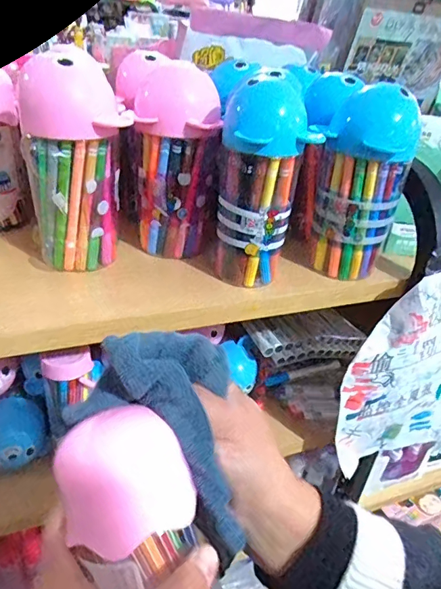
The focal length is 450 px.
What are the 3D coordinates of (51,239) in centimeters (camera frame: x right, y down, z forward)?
(-17.1, -5.6, 45.8)

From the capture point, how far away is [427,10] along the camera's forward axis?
2.155 feet

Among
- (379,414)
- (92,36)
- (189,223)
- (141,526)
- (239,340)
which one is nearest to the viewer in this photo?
(141,526)

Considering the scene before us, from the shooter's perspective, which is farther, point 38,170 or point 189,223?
point 189,223

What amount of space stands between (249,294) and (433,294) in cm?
21.0

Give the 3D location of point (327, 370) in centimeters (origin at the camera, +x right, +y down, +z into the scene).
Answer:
(16.6, 11.9, 70.5)

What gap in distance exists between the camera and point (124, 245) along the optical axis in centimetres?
52.4

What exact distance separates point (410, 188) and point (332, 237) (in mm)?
100

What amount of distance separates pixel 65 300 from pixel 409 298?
354 millimetres

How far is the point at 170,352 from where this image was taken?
25.8cm

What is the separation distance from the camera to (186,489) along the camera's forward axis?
0.802 ft

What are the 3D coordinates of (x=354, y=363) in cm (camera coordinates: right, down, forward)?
(15.5, 8.0, 52.3)

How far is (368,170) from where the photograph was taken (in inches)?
17.74

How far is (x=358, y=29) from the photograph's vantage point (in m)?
0.64

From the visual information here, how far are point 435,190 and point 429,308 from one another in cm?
13.1

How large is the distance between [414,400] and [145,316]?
397 millimetres

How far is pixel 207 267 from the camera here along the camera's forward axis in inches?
20.22

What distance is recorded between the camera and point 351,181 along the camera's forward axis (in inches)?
18.03

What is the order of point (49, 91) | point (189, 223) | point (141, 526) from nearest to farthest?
point (141, 526)
point (49, 91)
point (189, 223)

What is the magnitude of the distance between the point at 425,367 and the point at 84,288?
424mm

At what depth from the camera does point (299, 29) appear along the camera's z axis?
1.967 feet

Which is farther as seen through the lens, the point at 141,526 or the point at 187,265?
the point at 187,265

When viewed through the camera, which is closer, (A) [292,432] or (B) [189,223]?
(B) [189,223]
